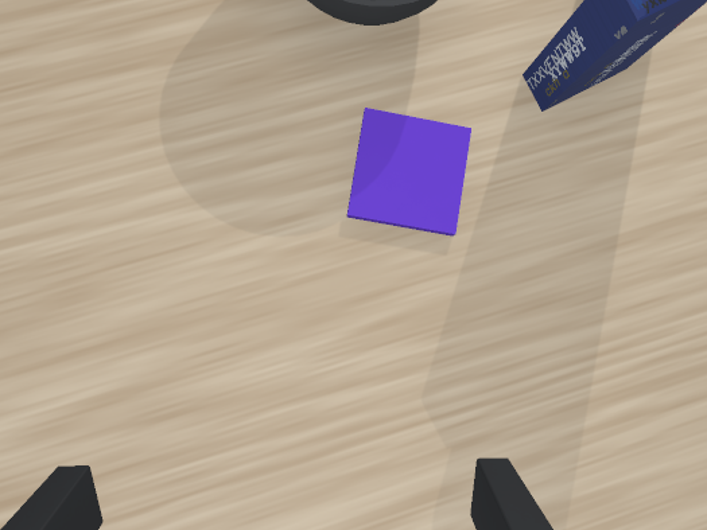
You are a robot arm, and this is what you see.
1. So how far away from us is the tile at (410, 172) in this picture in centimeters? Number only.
27.2
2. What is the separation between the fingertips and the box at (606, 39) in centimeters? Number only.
25.0
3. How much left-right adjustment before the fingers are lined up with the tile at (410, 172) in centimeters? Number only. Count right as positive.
5.6
